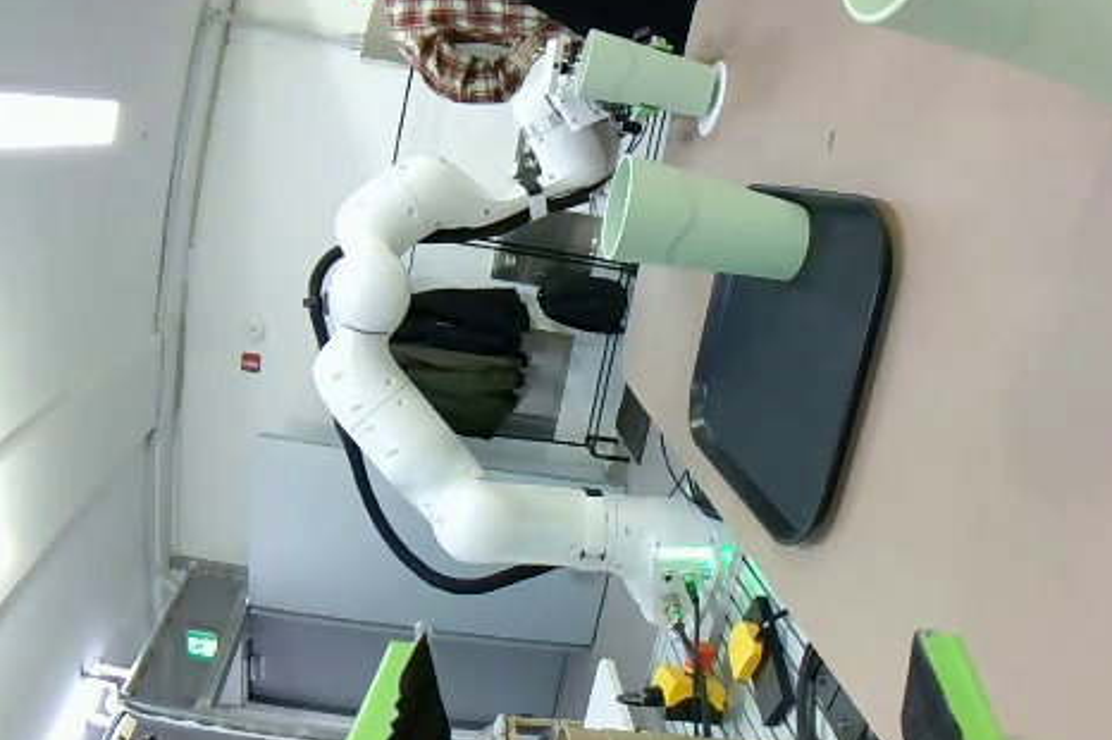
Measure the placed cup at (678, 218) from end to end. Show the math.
Real size ≈ 17.0 cm
Opposite edges: (606, 204), (807, 245)
Size in the image = sqrt((807 - 606)^2 + (245 - 204)^2) = 205 px
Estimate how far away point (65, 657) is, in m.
3.099
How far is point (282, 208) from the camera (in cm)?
412.9
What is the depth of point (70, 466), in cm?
306.5
